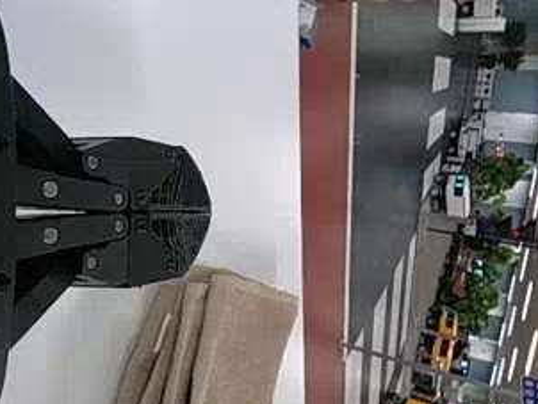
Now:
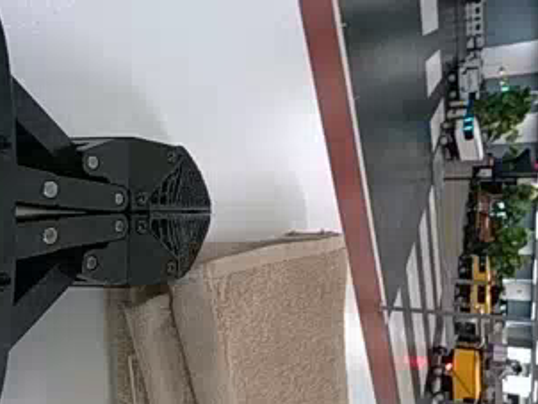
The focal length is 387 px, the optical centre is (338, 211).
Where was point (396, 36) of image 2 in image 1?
[405, 90]
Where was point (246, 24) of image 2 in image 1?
[258, 159]
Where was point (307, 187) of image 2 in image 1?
[280, 264]
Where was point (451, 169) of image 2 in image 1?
[436, 221]
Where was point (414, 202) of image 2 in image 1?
[394, 244]
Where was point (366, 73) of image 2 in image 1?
[370, 121]
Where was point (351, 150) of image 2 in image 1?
[342, 189]
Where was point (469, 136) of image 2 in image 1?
[458, 193]
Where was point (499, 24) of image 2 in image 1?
[506, 92]
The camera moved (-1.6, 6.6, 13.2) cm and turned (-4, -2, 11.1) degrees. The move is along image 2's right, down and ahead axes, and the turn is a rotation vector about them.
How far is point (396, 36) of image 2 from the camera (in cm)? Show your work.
In image 1: (405, 90)
Lens distortion: small
Corrected for the turn = (405, 90) rotated by (4, 2, -11.1) degrees = (393, 47)
Shift in y = 47 - 36 = 11 px
Pixels from centre = 47 - 211 = -164 px
Depth = (focal length * move down - pixels from centre * move ahead) / shift = (387 * 6.6 - (-164) * 13.2) / 11 = (2554.2 - (-2164.8)) / 11 = 4719 / 11 = 429.0 cm
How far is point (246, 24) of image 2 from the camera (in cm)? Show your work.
In image 1: (258, 159)
Lens distortion: small
Corrected for the turn = (258, 159) rotated by (4, 2, -11.1) degrees = (260, 147)
Shift in y = 147 - 24 = 123 px
Pixels from centre = 147 - 211 = -64 px
Depth = (focal length * move down - pixels from centre * move ahead) / shift = (387 * 6.6 - (-64) * 13.2) / 123 = (2554.2 - (-844.8)) / 123 = 3399 / 123 = 27.6 cm
